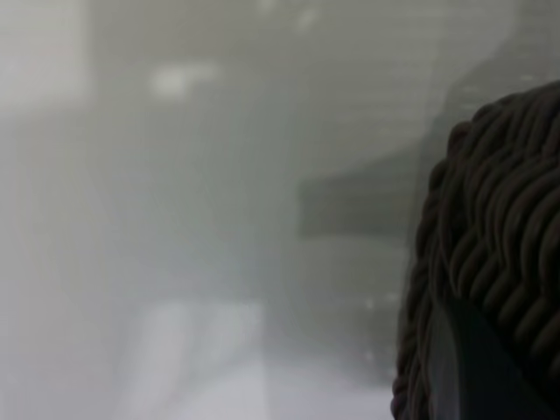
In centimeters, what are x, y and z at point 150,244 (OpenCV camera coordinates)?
(-4.5, 0.9, 17.7)

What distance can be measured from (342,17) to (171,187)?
0.251 feet

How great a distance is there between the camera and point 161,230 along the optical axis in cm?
17.6

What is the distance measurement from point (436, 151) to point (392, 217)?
0.091 ft

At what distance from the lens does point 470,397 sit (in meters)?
0.086

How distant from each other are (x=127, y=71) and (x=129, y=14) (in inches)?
0.62

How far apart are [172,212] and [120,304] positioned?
0.120ft

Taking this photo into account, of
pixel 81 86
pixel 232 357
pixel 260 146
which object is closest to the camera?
pixel 81 86

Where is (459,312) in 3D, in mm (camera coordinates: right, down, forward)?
(37, 21, 116)

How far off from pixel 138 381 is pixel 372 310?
3.54 inches

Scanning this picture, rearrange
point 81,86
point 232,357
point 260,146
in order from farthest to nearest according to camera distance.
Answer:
point 232,357 → point 260,146 → point 81,86

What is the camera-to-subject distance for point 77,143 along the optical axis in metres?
0.160

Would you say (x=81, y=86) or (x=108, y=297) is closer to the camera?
(x=81, y=86)

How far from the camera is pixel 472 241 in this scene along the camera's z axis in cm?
14.7

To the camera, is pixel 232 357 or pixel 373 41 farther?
pixel 232 357

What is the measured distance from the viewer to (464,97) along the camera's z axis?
0.606ft

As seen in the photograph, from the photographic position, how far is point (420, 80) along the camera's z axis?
0.589ft

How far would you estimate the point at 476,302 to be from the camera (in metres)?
0.134

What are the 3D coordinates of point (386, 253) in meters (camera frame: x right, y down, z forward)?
(0.037, 0.014, 0.200)

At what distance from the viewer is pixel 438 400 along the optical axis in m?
0.119

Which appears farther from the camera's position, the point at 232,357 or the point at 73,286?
the point at 232,357

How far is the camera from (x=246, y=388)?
205 millimetres
